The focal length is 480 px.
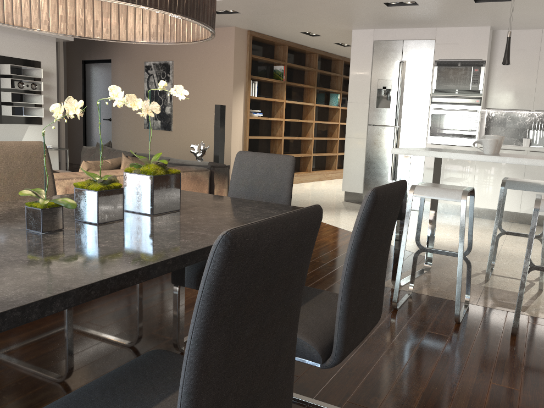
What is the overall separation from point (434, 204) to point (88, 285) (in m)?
3.20

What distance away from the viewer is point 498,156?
9.70 ft

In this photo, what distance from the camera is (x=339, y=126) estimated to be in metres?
9.89

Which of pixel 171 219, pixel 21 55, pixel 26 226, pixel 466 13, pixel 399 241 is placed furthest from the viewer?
pixel 21 55

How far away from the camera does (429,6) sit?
5.19 m

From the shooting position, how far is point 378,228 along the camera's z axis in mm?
1485

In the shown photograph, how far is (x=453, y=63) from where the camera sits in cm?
619

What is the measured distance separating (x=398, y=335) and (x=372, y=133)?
4.65 metres

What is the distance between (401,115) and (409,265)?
324 cm

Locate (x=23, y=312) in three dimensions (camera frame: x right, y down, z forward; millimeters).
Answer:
(-474, 208, 994)

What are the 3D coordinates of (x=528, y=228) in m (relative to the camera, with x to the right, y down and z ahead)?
(3.19, 0.31, 5.73)

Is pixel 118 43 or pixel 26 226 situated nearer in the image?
pixel 26 226

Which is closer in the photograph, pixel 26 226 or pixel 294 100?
pixel 26 226

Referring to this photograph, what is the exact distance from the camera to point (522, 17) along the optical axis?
17.4 feet

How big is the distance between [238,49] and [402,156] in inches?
191

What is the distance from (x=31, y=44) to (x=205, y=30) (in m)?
6.63

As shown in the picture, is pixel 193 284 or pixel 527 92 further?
pixel 527 92

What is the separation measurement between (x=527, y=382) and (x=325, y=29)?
5910mm

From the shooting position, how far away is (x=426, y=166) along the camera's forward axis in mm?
6530

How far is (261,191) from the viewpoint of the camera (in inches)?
101

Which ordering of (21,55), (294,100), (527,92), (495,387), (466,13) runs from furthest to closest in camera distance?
(294,100)
(21,55)
(527,92)
(466,13)
(495,387)

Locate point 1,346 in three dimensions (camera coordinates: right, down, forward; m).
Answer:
(-0.76, 0.40, 1.47)

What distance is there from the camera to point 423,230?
537 cm
